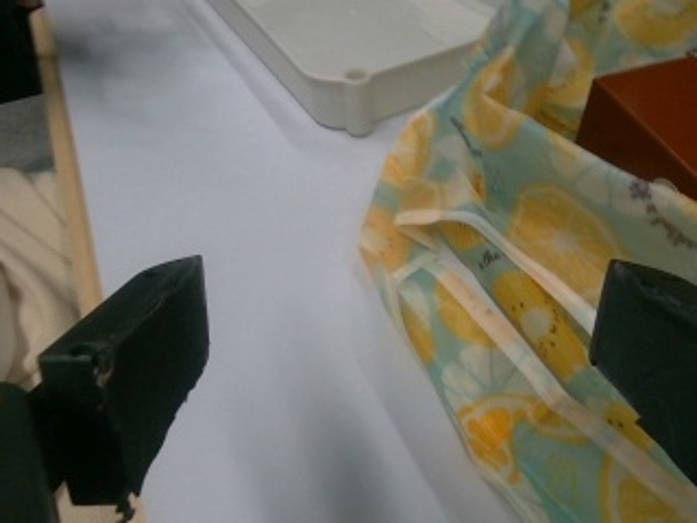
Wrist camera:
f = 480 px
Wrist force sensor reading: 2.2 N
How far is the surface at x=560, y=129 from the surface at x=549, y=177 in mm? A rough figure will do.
~123 mm
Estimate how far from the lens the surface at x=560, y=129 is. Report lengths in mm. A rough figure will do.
268 mm.
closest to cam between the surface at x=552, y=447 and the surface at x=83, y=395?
The surface at x=83, y=395, I think.
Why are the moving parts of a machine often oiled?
Oil reduces friction and wear between the moving parts.
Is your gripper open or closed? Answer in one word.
Open
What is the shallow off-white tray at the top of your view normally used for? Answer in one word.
Holding
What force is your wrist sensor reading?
My wrist force sensor is reading 2.2 N.
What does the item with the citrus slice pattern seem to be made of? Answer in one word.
Fabric
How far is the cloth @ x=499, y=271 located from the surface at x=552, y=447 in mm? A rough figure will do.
Around 67 mm.
